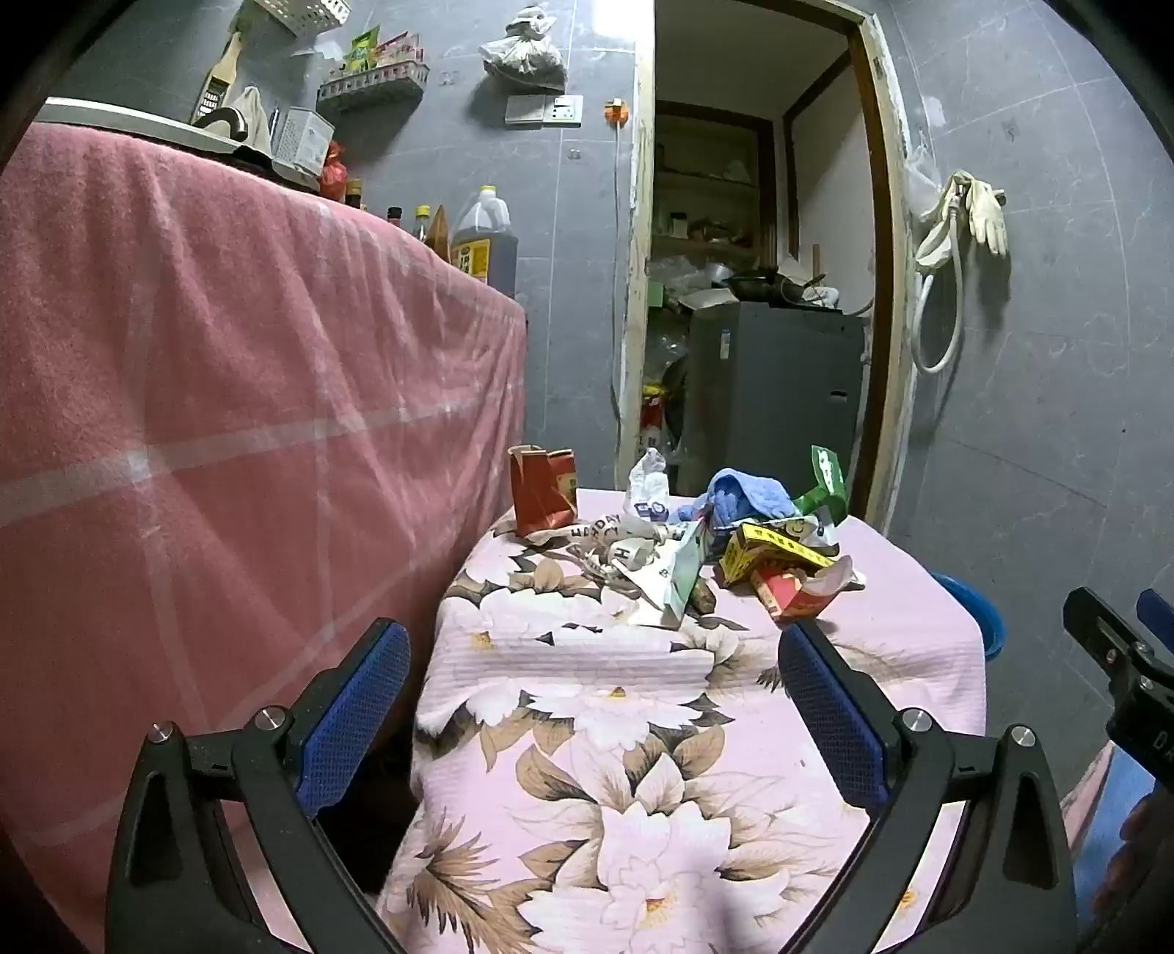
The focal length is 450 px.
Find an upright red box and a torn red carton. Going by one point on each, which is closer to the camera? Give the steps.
Upright red box: at (541, 490), depth ~ 38.8 cm
Torn red carton: at (797, 591), depth ~ 28.2 cm
Depths: 28.2 < 38.8
Answer: torn red carton
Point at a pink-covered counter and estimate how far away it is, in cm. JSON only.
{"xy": [221, 412], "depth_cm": 11.5}
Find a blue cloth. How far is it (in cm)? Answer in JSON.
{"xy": [749, 496], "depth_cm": 41.3}
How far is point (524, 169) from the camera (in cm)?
78.0
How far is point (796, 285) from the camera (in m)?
1.400
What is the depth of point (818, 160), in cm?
138.7
